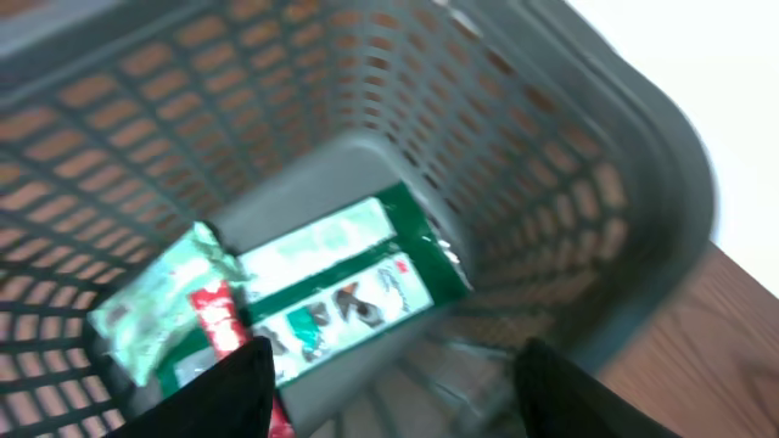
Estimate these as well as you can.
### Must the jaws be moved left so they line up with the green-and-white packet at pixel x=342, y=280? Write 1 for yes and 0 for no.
1

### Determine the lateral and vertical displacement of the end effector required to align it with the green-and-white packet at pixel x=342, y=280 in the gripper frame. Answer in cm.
Move 5.0 cm left and 15.8 cm down.

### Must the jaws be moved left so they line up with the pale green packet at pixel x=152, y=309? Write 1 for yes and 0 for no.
1

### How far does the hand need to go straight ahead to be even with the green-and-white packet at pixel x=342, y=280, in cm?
That'd be 25.9 cm.

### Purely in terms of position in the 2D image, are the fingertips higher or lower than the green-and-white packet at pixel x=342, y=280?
In the 2D image, the fingertips appear lower than the green-and-white packet at pixel x=342, y=280.

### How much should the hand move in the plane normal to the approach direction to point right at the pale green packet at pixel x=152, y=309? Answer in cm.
You'd move 21.7 cm left and 15.7 cm down.

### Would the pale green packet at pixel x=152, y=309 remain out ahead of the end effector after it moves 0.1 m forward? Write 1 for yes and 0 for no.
1

